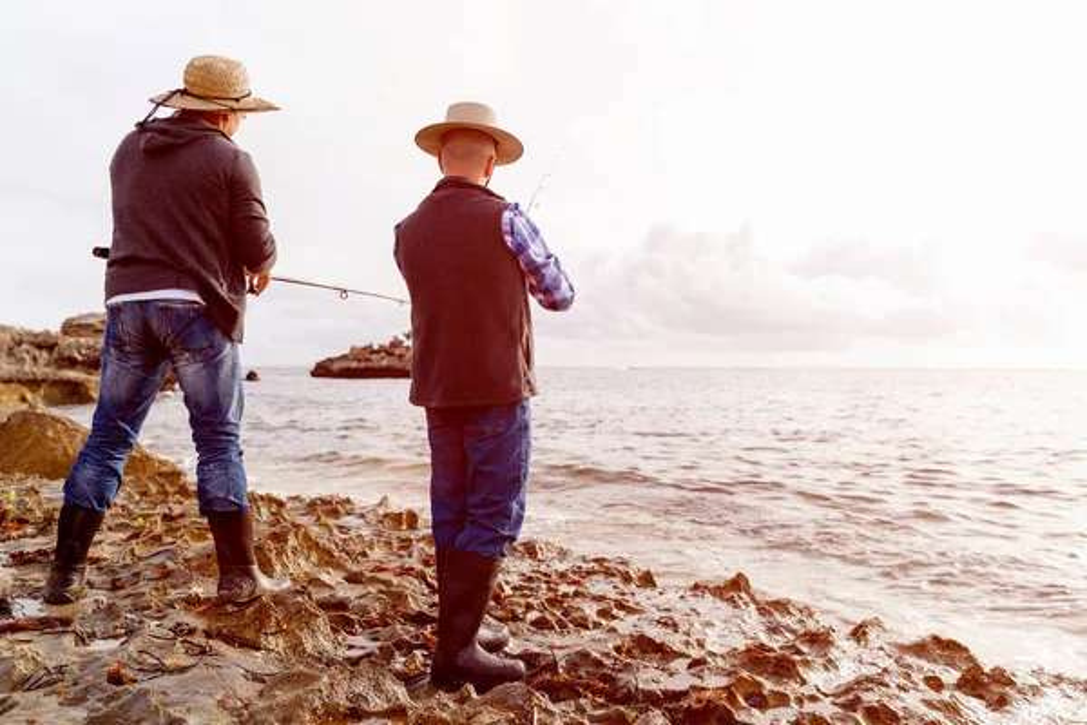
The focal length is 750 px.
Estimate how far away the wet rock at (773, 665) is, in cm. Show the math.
Edges: (732, 655), (806, 680)
Real size ≈ 39.0 cm
Apparent size = √((806 - 732)² + (680 - 655)²) = 78 px
Depth = focal length × real size / apparent size = 750 × 39.0 / 78 = 375.0 cm
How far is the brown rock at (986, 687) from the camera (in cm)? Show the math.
Edges: (962, 672), (1013, 701)
Real size ≈ 30.3 cm
Apparent size = √((1013 - 962)² + (701 - 672)²) = 59 px
Depth = focal length × real size / apparent size = 750 × 30.3 / 59 = 385.2 cm
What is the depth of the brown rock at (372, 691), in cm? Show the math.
Edges: (341, 688), (406, 688)
Real size ≈ 25.2 cm
Apparent size = 406 - 341 = 65 px
Depth = focal length × real size / apparent size = 750 × 25.2 / 65 = 290.8 cm
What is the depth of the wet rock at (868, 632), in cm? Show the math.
Edges: (852, 641), (880, 620)
Real size ≈ 22.2 cm
Apparent size = √((880 - 852)² + (641 - 620)²) = 35 px
Depth = focal length × real size / apparent size = 750 × 22.2 / 35 = 475.7 cm
